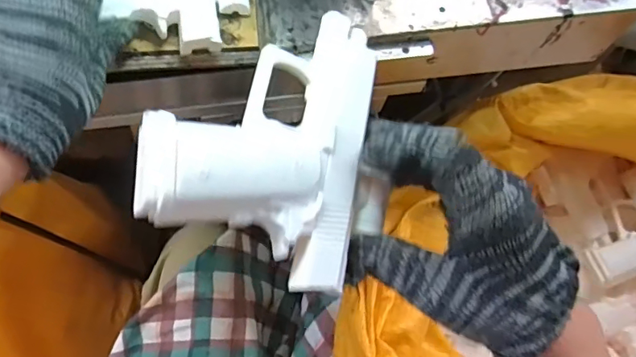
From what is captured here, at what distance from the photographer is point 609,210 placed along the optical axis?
2.046 feet

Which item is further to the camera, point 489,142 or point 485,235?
point 489,142

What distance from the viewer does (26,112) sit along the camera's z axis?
0.218 metres

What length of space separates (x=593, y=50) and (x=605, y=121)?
0.124 metres

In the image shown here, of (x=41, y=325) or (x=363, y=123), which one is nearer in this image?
(x=363, y=123)

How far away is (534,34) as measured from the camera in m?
0.375

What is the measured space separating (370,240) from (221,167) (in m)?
0.084

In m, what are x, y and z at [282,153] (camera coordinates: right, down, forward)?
(-0.017, -0.011, 0.225)

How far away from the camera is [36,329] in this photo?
720mm

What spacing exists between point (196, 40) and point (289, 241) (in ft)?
0.445

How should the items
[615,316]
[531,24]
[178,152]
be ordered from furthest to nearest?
[615,316] → [531,24] → [178,152]

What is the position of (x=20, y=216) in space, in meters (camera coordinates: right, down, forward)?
(-0.409, 0.053, 0.658)

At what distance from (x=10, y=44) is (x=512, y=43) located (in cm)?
32.9

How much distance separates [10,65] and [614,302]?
646mm

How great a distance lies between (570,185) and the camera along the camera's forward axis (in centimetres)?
61.8

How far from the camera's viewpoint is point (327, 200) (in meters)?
0.238

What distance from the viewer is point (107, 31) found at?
268 mm

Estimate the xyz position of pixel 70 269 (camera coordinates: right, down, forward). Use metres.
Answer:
(-0.393, 0.145, 0.769)

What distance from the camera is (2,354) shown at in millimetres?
660

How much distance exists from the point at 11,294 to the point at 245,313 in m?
0.379

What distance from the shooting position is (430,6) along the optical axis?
1.153 ft

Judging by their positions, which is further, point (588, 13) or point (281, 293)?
point (281, 293)

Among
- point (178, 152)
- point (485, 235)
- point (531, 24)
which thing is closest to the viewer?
point (178, 152)
